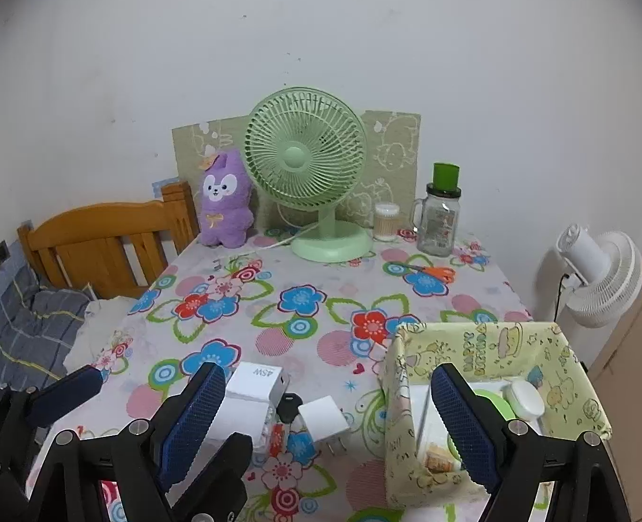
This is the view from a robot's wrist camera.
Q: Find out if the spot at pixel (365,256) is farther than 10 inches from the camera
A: Yes.
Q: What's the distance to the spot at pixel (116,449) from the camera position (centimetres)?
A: 5.3 centimetres.
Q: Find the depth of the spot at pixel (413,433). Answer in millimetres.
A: 163 millimetres.
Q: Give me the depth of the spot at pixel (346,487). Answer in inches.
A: 8.1 inches.
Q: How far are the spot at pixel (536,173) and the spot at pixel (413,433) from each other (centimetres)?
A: 74.0 centimetres.
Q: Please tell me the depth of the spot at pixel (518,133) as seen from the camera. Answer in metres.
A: 0.544 metres.
